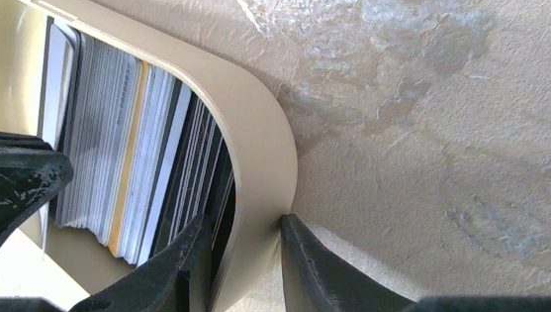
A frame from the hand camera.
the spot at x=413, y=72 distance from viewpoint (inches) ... 5.2
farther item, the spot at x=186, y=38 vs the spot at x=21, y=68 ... spot at x=21, y=68
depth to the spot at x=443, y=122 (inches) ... 5.1
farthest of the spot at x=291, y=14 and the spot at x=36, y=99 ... spot at x=36, y=99
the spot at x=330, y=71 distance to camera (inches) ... 5.7
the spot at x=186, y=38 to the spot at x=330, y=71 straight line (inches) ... 2.5
